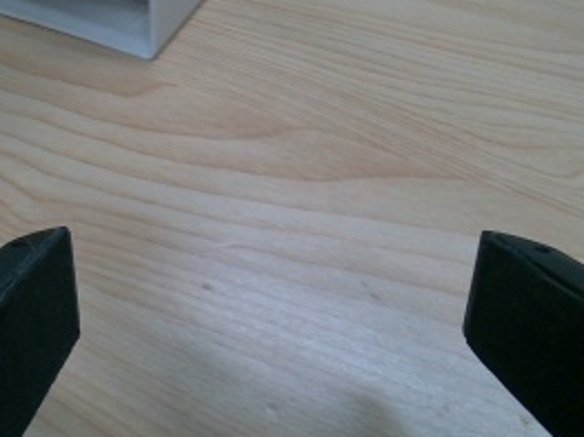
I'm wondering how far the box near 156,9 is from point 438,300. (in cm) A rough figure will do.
14
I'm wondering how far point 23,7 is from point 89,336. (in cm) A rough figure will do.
16
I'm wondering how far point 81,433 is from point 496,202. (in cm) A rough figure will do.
14
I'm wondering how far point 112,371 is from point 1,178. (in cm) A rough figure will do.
8
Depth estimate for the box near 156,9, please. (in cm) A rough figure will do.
18
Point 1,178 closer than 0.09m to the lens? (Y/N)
N
